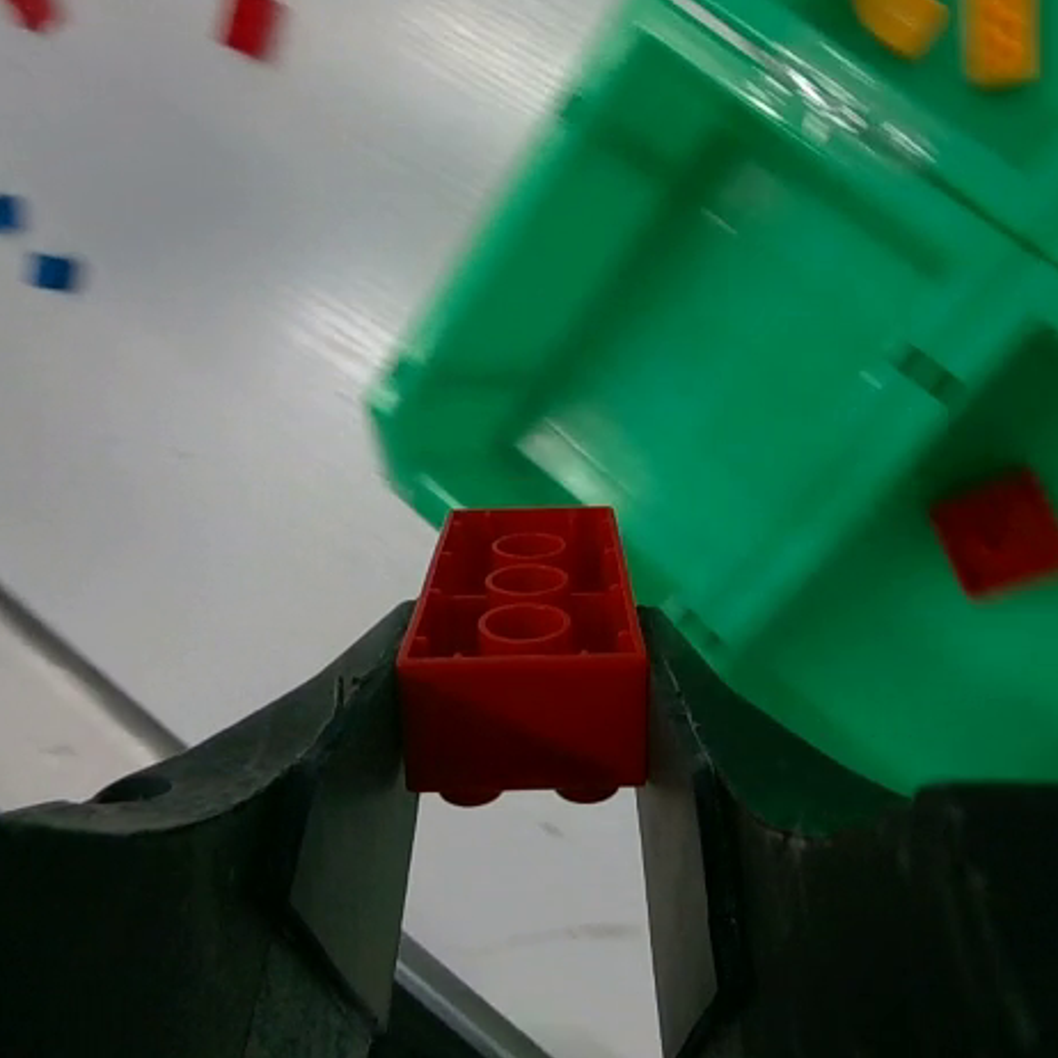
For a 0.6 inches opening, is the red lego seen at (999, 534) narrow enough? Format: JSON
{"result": false}
